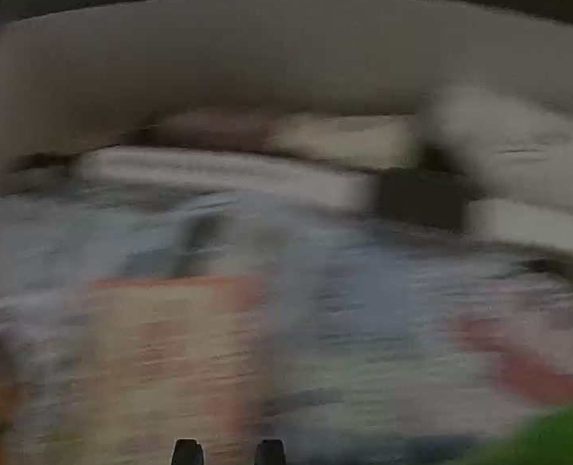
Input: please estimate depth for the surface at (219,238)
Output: The depth is 166 millimetres.
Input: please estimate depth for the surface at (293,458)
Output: The depth is 141 millimetres.
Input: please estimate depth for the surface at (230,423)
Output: The depth is 136 millimetres.
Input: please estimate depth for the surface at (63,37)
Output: The depth is 194 millimetres.
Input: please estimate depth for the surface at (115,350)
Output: The depth is 145 millimetres.
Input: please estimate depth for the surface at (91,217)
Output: The depth is 178 millimetres.
